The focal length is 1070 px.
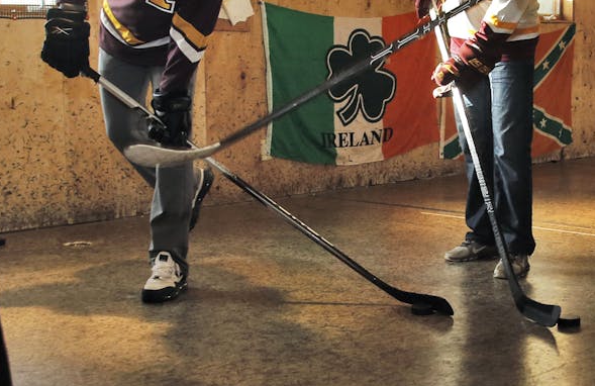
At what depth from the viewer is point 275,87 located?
5505 millimetres

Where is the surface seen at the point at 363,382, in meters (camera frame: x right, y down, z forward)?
(0.15, 0.44, 2.49)

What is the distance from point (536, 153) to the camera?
23.3ft

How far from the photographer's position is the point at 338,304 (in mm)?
3222

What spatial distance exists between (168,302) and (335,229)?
1.37 meters

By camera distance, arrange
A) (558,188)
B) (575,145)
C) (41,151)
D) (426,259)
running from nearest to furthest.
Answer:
1. (426,259)
2. (41,151)
3. (558,188)
4. (575,145)

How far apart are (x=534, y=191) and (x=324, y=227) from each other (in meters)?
1.64

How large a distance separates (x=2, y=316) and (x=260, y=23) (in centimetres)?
262

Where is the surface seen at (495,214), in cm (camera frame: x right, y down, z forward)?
(67, 7, 360)

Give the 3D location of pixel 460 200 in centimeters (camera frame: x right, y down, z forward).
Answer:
(83, 4, 543)

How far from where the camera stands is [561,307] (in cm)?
310

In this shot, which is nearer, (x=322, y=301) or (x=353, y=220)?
(x=322, y=301)

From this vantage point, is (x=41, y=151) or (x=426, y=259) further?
(x=41, y=151)

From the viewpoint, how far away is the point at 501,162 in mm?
3597

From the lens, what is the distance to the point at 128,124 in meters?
3.38

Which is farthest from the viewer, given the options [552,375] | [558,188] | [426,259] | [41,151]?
[558,188]

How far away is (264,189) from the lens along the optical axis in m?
5.53

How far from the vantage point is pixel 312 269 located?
146 inches

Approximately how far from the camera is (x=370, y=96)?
5973 mm

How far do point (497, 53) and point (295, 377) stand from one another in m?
1.49

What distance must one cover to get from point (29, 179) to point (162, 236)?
4.82 ft

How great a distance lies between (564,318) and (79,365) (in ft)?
4.36

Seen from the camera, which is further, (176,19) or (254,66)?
(254,66)
